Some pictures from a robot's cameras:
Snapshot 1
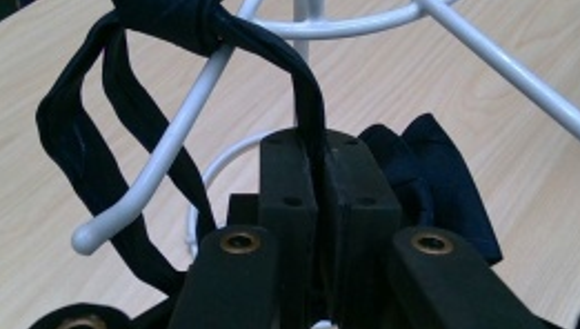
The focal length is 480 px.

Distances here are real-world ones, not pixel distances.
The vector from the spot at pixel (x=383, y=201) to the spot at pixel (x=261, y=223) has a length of 2.2 cm.
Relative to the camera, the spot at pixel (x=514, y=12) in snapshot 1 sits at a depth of 41.8 cm.
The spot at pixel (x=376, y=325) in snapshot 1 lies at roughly 8.8 cm from the camera.
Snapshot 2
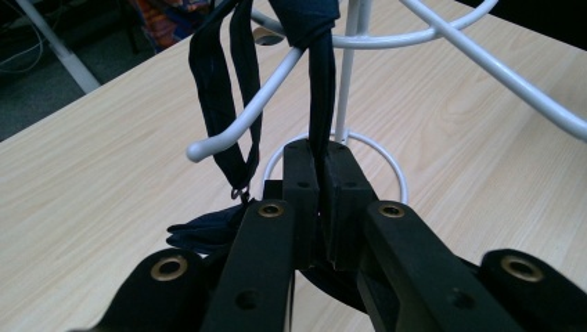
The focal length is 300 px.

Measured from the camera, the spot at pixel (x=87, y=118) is 35.0 cm away.
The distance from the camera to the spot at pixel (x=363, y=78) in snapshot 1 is 36.9 cm.
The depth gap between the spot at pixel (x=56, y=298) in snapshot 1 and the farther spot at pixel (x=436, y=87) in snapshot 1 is 9.7 cm.
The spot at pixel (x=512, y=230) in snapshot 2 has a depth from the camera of 26.6 cm.
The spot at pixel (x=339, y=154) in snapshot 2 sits 10.4 cm from the camera.
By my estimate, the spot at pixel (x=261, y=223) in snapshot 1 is 8.5 cm from the camera.
